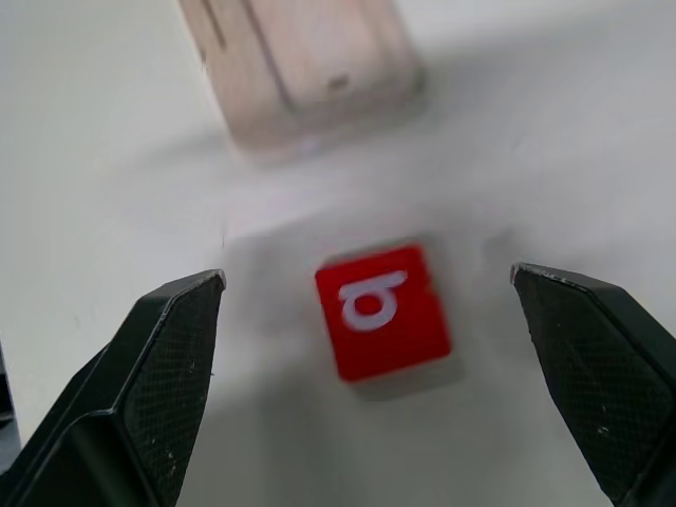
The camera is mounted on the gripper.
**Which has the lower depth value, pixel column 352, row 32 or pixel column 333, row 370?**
Pixel column 333, row 370 sits closer.

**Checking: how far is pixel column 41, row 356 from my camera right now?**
12.1 cm, roughly.

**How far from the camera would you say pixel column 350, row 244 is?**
Maybe 12.6 cm.

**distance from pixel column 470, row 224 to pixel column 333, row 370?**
I'd say 6.1 cm.

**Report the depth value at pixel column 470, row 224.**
12.9 cm, roughly.

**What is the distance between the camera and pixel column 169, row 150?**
Pixel column 169, row 150 sits about 13.2 cm away.

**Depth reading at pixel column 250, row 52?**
It's roughly 13.3 cm from the lens.

